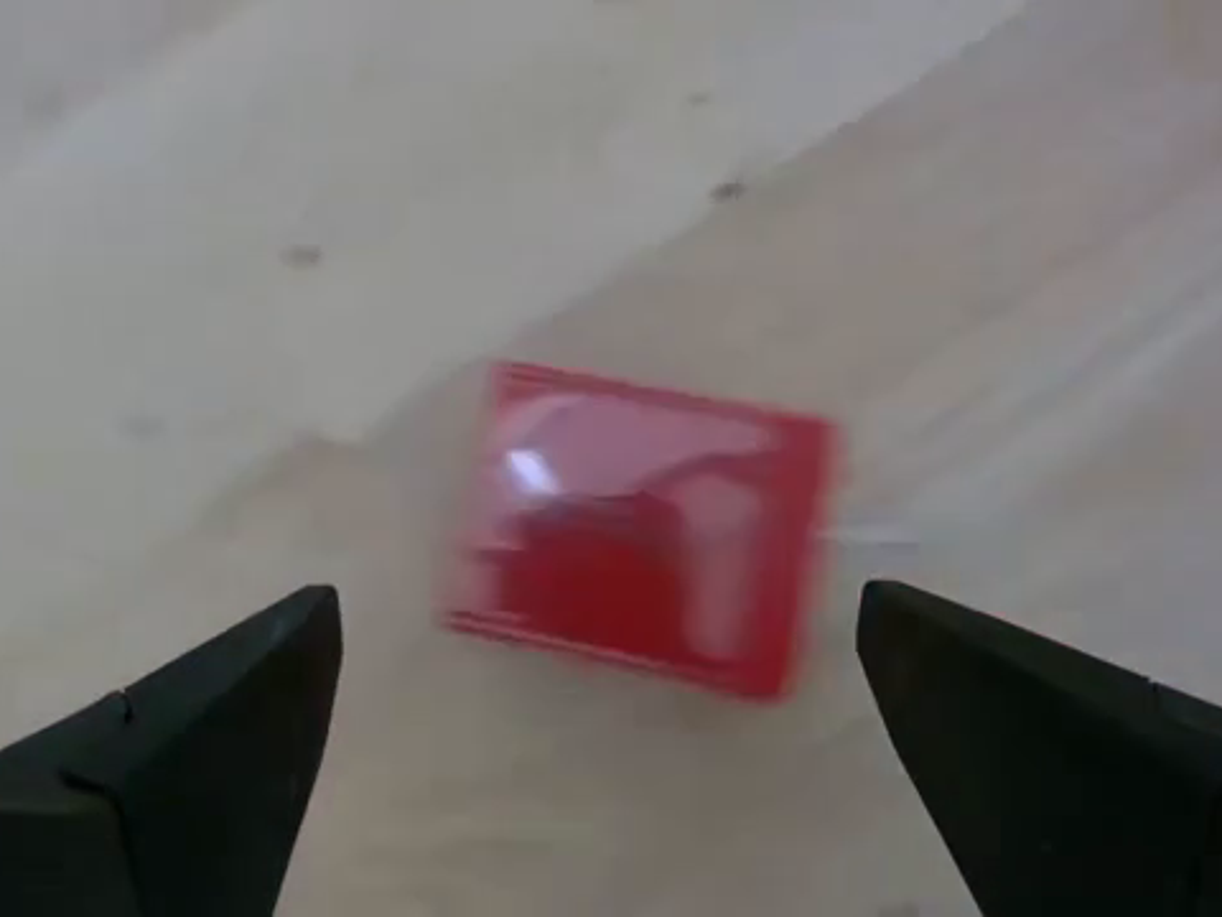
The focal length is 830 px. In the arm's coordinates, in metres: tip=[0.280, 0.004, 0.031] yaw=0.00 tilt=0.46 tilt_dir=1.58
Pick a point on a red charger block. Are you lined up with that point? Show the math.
Red charger block: pixel (645, 510)
Where the gripper would land: (574, 595)
Gap right in the image ≈ 0.014 m
Gap up in the image ≈ 0.016 m
Image right, in the arm's axes = (cos(yaw), sin(yaw)) = (cos(0.00), sin(0.00)) = (1.000, 0.000)
Image up, in the arm's axes = (-sin(yaw), cos(yaw)) = (0.000, 1.000)
Move = gap right * image right + gap up * image up = 0.014 * (1.000, 0.000) + 0.016 * (0.000, 1.000) = (0.014, 0.016) m
Goal = tip + move = (0.280, 0.004) + (0.014, 0.016) = (0.294, 0.020) m
Distance to move = sqrt(0.014^2 + 0.016^2) = 0.021 m
Lined up (within 0.02 m)? 0.021 >= 0.02, so no
